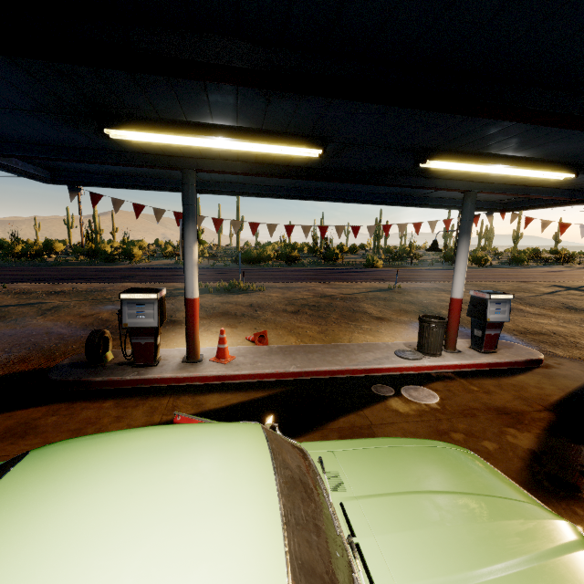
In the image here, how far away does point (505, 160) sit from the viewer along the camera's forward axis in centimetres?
479

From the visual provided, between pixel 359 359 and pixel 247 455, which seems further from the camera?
pixel 359 359

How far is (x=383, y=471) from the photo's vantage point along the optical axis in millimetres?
2371

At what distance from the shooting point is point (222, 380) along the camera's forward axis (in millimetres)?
5770

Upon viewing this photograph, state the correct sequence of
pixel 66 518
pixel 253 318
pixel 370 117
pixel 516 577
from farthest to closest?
pixel 253 318 → pixel 370 117 → pixel 516 577 → pixel 66 518

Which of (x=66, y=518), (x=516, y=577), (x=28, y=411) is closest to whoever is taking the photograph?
(x=66, y=518)

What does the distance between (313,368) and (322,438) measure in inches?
77.1

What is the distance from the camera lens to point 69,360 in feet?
19.9

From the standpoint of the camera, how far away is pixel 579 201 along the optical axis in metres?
7.40

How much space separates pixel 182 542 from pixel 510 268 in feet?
125

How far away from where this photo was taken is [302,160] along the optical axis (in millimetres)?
5449

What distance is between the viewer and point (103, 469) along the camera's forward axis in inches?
65.5

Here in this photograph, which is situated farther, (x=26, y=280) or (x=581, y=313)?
(x=26, y=280)

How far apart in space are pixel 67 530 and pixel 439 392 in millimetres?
5921

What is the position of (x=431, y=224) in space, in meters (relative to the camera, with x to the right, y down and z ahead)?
(4.33, -2.09, 9.09)

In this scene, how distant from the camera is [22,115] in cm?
384

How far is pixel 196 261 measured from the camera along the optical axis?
5.95 metres

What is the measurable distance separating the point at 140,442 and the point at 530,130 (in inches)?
212

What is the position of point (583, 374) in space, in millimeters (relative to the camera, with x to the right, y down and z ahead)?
(6778, 1920, 6789)

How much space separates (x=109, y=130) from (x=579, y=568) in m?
5.89

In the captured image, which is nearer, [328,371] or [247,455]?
[247,455]

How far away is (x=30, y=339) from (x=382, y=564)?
9.48 m

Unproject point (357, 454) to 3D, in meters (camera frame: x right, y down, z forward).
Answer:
(0.57, 1.42, 2.55)
